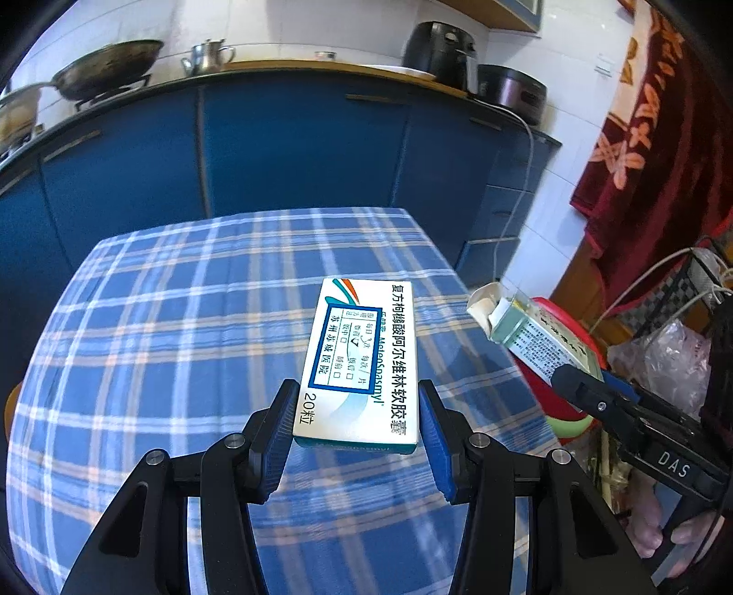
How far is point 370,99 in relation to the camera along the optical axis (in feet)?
1.58

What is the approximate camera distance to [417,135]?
60.3 cm

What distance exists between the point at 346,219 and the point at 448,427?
14.71 inches

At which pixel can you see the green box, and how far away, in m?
(532, 339), 0.147 m

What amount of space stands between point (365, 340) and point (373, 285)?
0.04 m

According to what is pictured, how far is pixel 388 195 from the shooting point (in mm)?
705

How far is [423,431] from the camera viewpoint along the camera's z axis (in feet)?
0.33

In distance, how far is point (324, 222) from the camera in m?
0.40

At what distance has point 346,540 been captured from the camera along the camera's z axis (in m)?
0.13

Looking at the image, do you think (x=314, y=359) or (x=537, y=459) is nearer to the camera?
(x=537, y=459)

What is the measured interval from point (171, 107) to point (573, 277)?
4.284ft

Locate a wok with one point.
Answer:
(110,67)

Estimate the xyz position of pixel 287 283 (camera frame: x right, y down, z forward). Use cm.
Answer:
(-7.7, -3.1, 29.3)

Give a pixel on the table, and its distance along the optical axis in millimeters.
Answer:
[138, 330], 219 millimeters

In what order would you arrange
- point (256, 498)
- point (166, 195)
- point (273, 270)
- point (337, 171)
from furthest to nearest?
1. point (337, 171)
2. point (166, 195)
3. point (273, 270)
4. point (256, 498)

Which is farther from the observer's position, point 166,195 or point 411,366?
point 166,195

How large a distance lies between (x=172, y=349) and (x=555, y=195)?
52.60 inches

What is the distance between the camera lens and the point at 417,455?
18.3cm

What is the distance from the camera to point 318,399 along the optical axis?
109 mm

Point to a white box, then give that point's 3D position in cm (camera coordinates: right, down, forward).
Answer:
[362,362], at (0.1, 2.1, 11.9)

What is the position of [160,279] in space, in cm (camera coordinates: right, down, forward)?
(-23.6, -3.9, 27.3)
